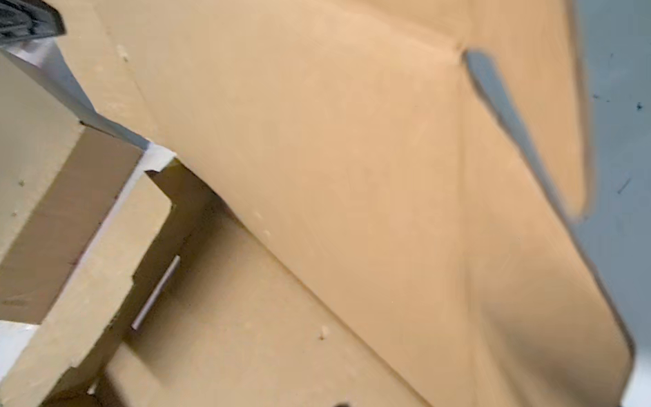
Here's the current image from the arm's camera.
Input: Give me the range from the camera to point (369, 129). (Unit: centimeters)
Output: 10 cm
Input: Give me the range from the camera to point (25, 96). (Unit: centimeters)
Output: 54 cm
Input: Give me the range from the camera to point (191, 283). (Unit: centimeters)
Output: 40 cm
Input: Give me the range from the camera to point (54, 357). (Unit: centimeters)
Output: 37 cm
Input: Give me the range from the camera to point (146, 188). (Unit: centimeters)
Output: 36 cm
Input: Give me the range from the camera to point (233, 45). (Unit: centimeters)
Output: 14 cm
